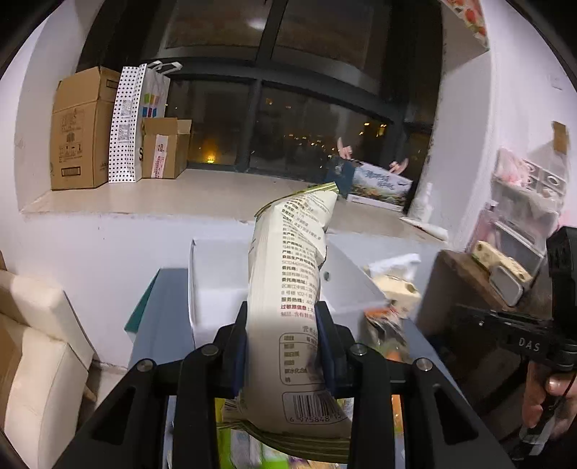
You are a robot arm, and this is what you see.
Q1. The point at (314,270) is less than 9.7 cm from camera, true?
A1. No.

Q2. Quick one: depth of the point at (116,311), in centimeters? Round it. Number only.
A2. 50

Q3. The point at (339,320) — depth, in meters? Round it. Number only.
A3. 0.29

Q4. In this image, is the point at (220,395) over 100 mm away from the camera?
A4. No.

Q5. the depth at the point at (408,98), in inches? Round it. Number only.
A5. 32

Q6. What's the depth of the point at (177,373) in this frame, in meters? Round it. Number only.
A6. 0.07

